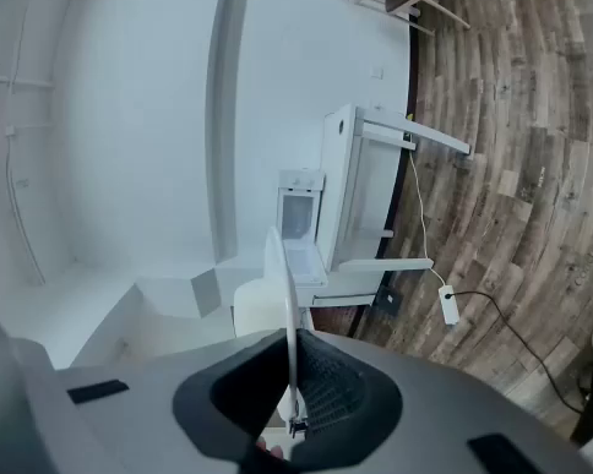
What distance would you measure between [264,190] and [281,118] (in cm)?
50.7

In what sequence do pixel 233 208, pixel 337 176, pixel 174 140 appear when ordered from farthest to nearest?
pixel 233 208 > pixel 174 140 > pixel 337 176

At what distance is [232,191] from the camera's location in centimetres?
126.7

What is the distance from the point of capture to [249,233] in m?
1.413

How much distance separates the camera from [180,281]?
1155 mm

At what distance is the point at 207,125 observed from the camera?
97.5 centimetres

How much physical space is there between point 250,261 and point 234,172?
676 mm

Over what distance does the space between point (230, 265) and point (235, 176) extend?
64.8 cm

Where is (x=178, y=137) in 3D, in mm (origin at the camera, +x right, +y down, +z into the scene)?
(-723, -603, 941)

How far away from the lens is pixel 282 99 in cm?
104.1

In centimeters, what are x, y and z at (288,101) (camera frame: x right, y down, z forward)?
(-5.5, -88.8, 104.7)

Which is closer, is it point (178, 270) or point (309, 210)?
point (309, 210)

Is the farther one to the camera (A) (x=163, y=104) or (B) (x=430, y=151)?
(B) (x=430, y=151)

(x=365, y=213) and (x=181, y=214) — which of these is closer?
(x=181, y=214)

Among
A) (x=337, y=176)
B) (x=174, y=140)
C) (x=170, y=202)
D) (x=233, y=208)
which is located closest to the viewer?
(x=337, y=176)

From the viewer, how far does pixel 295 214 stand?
3.613ft

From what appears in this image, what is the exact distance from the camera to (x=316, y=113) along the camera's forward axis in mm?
1095

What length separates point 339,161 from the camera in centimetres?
74.9

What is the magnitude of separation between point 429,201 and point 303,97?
1.096 meters

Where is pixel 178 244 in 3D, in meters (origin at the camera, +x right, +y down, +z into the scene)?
(-0.867, 0.055, 1.231)

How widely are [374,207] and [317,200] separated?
0.618 metres

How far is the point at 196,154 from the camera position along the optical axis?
1001mm

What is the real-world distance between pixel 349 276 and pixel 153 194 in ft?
5.071
